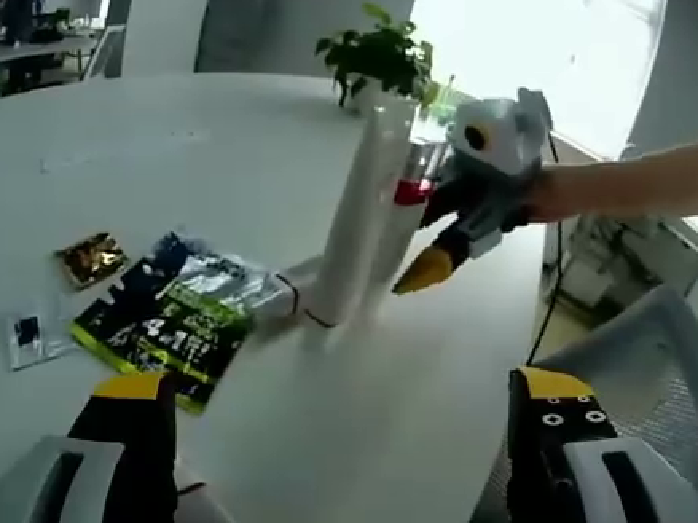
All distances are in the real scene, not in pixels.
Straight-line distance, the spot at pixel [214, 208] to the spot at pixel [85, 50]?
243.9 cm
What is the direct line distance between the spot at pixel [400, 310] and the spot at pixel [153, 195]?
31.1 cm
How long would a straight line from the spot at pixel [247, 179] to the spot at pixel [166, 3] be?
268.3 cm
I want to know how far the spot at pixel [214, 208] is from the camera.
37.0 cm
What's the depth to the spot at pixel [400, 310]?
32.3 cm
